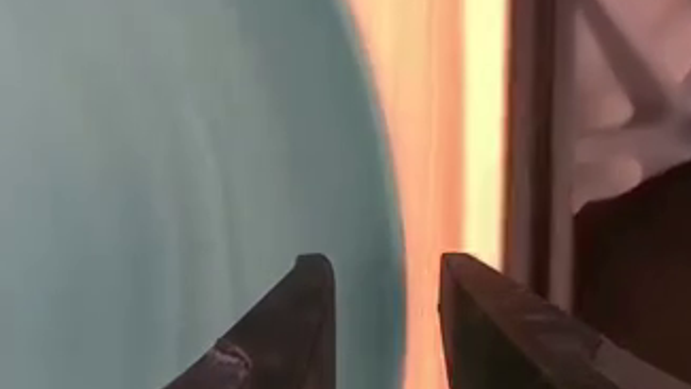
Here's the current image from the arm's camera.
* **the teal plate @ [11, 134] ahead of fingertips along the tool axis (cm):** 4.0
* **sideways offset of the teal plate @ [11, 134] from fingertips (cm; use signs: + is right):** -7.6
* **the teal plate @ [11, 134] up/down from approach axis (gripper frame) (cm; positive means down):** -1.3
